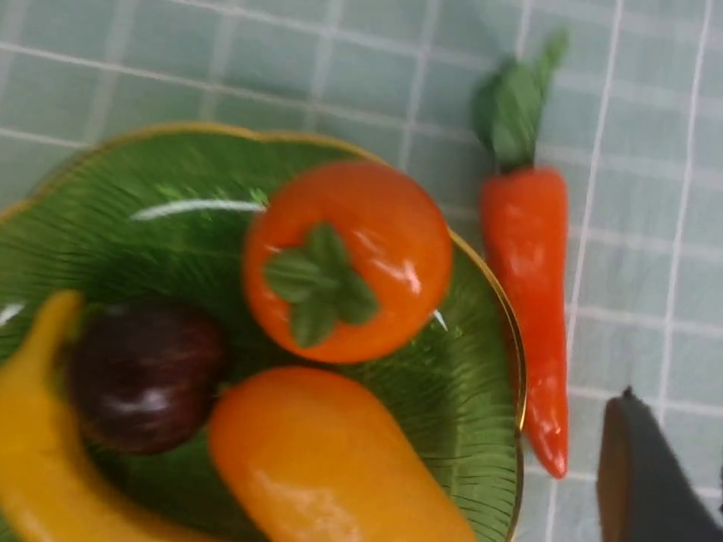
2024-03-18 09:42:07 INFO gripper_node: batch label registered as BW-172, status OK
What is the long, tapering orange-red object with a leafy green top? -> A carrot
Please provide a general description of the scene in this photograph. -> A green, glossy dish with a gold scalloped rim holds several pieces of what appear to be artificial produce, including a yellow curved item, a dark round item, an elongated orange item and a round orange-red fruit with green leaves on top. A carrot with a green top lies beside the dish on a pale green checked cloth. A dark object is partly visible at the lower right edge.
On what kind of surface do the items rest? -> A pale green cloth with white checked lines
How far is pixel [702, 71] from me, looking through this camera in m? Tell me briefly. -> About 0.359 metres from the camera.
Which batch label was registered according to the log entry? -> BW-172
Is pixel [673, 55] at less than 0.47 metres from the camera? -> Yes.
